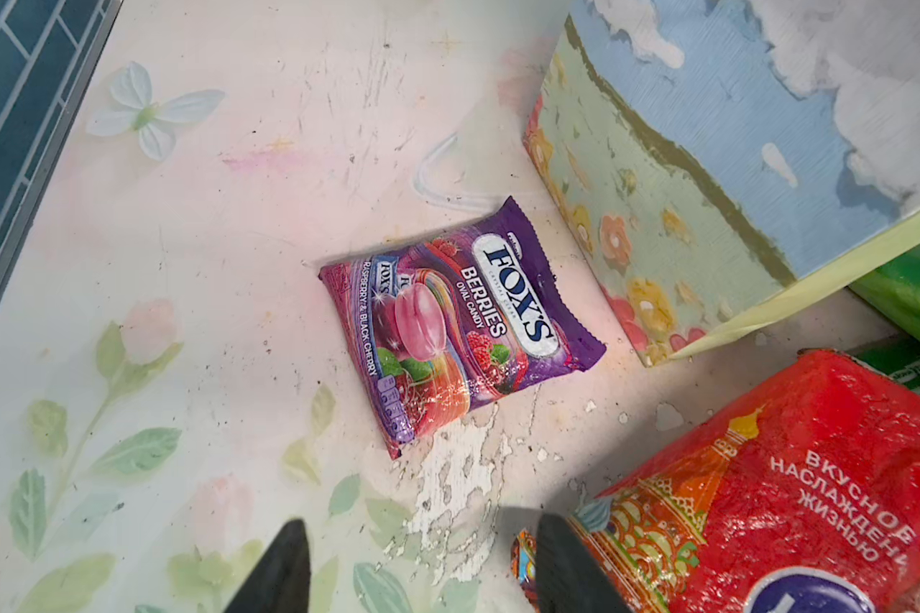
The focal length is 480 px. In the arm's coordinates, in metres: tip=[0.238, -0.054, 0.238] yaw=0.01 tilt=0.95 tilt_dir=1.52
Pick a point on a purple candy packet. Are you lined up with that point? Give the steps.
Purple candy packet: pixel (460, 324)
Going straight down, the gripper lands at: (392, 522)
Offset right in the image ≈ 0.042 m
Offset up in the image ≈ 0.111 m
Image right, in the arm's axes = (cos(yaw), sin(yaw)) = (cos(0.01), sin(0.01)) = (1.000, 0.010)
Image up, in the arm's axes = (-sin(yaw), cos(yaw)) = (-0.010, 1.000)
Move = offset right * image right + offset up * image up = 0.042 * (1.000, 0.010) + 0.111 * (-0.010, 1.000) = (0.041, 0.111) m
New position = tip + move = (0.238, -0.054) + (0.041, 0.111) = (0.279, 0.057) m
Distance to move = sqrt(0.041^2 + 0.111^2) = 0.118 m
Lined up (within 0.02 m)? 0.118 >= 0.02, so no
